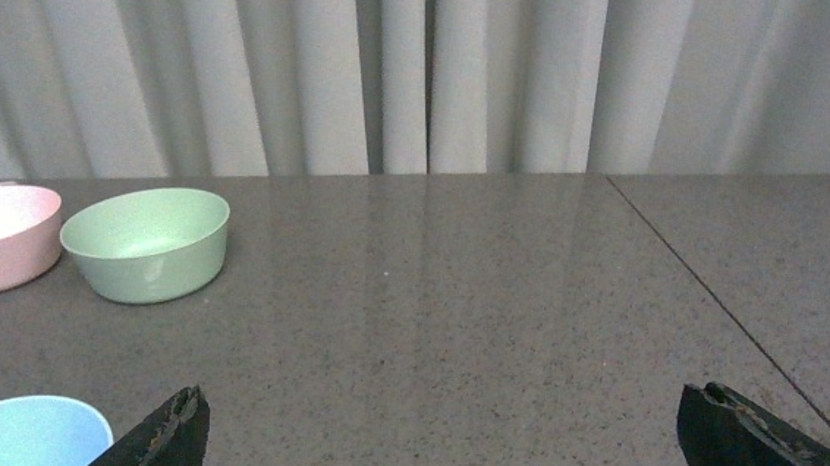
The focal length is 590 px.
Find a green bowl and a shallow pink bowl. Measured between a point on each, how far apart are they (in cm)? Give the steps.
Green bowl: pixel (170, 254), depth ≈ 38.9 cm
Shallow pink bowl: pixel (8, 239), depth ≈ 41.1 cm
Offset across the image ≈ 12.5 cm
Depth offset = 41.1 - 38.9 = 2.2 cm
Distance = √(offset across the image² + depth offset²) = √(12.5² + 2.2²) = 12.7 cm
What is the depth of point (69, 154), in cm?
65.9
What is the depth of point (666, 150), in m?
0.649
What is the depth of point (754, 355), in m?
0.359
